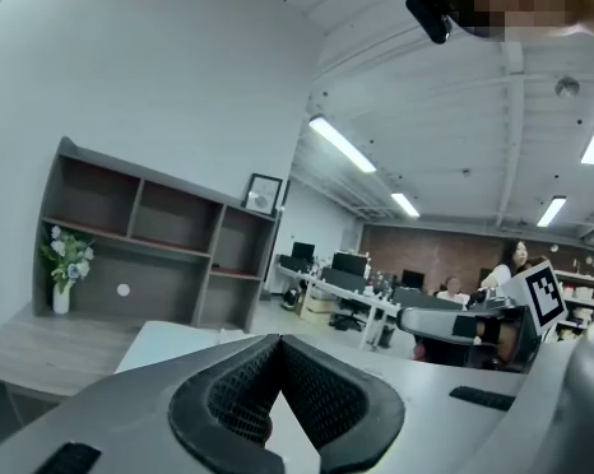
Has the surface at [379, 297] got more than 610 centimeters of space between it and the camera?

no

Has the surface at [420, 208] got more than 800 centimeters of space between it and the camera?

no

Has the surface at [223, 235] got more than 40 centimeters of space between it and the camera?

yes

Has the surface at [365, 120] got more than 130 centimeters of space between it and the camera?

yes

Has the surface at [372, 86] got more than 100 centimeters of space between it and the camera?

yes

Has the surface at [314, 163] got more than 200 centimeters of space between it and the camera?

yes

